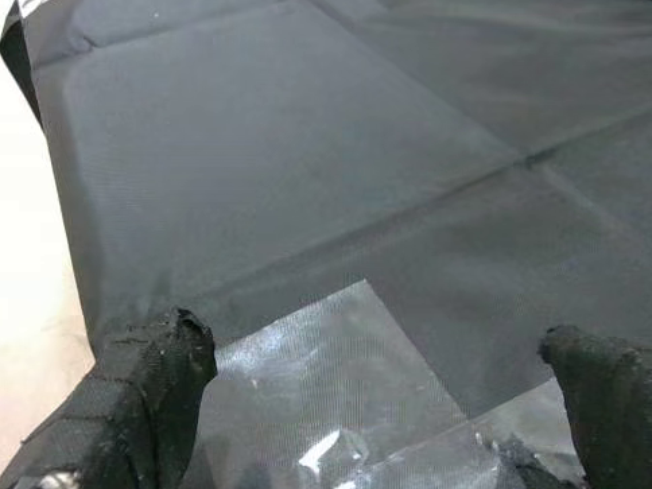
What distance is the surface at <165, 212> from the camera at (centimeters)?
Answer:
Somewhere near 19.7 centimeters.
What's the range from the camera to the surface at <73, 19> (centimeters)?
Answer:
Approximately 33.1 centimeters.
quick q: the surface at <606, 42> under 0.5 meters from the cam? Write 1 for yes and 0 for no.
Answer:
1
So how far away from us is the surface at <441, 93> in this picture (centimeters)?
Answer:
Its depth is about 23.6 centimeters.
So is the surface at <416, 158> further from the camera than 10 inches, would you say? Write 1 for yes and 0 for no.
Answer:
0
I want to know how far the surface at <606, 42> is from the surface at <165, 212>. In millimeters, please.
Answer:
209 millimeters
